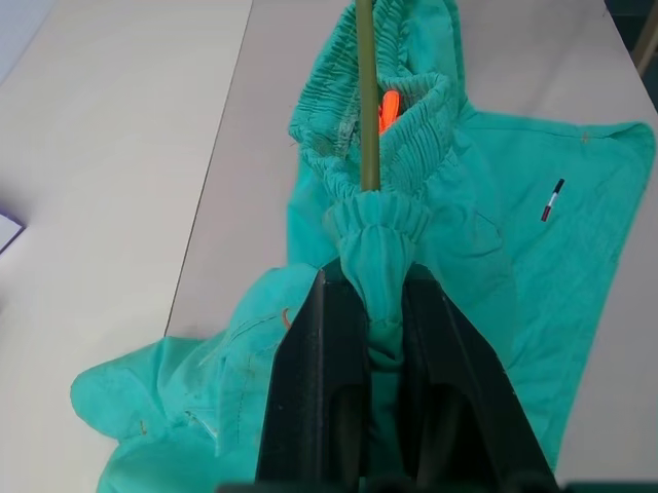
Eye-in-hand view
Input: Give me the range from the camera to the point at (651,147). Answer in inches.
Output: It's 11.0 inches away.
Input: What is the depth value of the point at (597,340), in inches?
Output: It's roughly 9.3 inches from the lens.
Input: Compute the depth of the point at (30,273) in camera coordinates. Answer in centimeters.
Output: The point at (30,273) sits about 37.0 centimeters away.
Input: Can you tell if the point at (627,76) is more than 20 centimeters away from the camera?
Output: yes
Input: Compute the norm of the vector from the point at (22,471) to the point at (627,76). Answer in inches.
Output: Around 21.3 inches, point to point.
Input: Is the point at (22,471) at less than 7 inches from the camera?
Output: no
